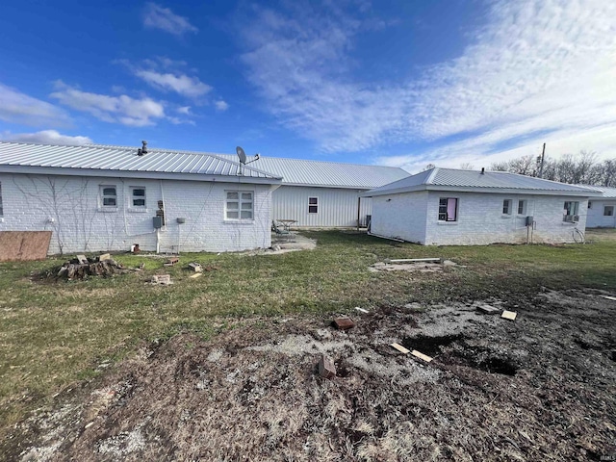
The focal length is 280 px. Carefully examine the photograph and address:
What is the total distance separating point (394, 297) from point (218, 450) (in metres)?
4.06

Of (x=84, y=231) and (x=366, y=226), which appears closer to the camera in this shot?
(x=84, y=231)

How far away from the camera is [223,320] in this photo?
404 centimetres

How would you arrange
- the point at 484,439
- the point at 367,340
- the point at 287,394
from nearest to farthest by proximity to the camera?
the point at 484,439, the point at 287,394, the point at 367,340

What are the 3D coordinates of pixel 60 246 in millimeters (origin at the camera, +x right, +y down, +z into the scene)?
(-8138, 521, 9125)

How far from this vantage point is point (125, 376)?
2.70 m

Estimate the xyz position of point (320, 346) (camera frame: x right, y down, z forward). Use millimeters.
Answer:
(156, 1396, 3346)

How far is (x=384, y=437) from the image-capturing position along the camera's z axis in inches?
79.8

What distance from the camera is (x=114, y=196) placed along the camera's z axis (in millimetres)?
9375

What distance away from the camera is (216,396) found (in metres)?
2.43

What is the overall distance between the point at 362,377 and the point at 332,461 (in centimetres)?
98

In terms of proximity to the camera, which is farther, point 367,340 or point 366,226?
point 366,226

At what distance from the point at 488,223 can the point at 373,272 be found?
9.10 m

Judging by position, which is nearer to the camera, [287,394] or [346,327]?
[287,394]

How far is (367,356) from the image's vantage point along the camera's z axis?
3.14 metres

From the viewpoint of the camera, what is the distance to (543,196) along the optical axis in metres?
13.7

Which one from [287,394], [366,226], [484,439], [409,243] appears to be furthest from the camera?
[366,226]

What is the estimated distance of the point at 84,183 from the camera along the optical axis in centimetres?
915

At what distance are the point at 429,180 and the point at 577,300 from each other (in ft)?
26.3

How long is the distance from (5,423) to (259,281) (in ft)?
13.8

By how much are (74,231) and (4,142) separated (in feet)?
19.3

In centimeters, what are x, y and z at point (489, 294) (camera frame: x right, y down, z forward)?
(367, 128, 562)

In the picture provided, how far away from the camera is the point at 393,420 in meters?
2.19
